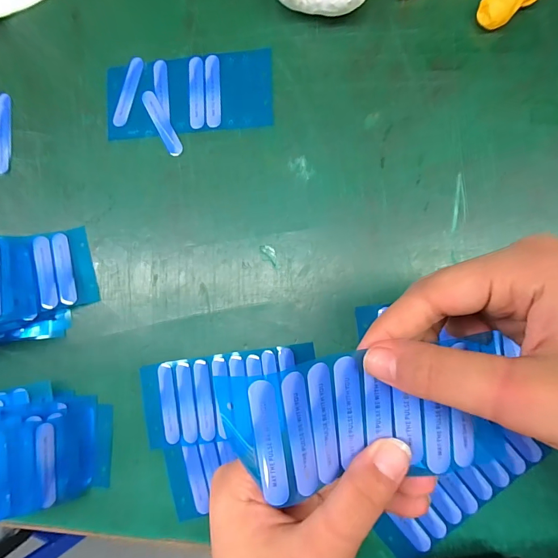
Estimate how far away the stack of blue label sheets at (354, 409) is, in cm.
15.0
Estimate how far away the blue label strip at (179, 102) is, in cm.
26.2
